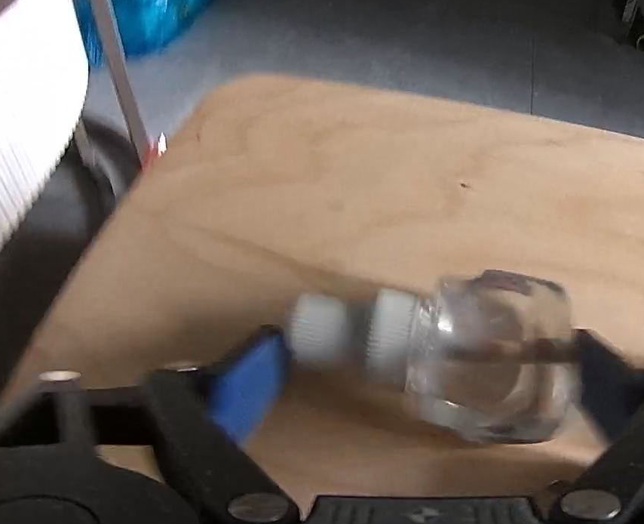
Compute the depth of the spot at pixel <19, 74> in camera coordinates. Round it. Reply in plain English. Somewhere near 0.39 meters.
What's farther from the viewpoint: the spot at pixel <626, 406> or the spot at pixel <265, 380>? Reply in plain English. The spot at pixel <265, 380> is farther.
What depth would a depth sensor at the camera report for the spot at pixel <341, 0>? Round it. Reply in plain English. Maybe 1.07 meters.
Now determine: the spot at pixel <543, 167> or the spot at pixel <175, 7>, which is farther from the camera? Reply in plain English. The spot at pixel <175, 7>, by depth.
Estimate the camera's range to the spot at pixel <318, 467>. Round it. Reply in plain English. I'd estimate 0.15 meters.
What distance is there between the spot at pixel <19, 74> and the spot at pixel <341, 0>? Round it. Reply in plain English. roughly 0.84 meters
how far the spot at pixel <626, 406> from the spot at pixel <175, 7>
Round it. Reply in plain English. Somewhere around 1.07 meters.
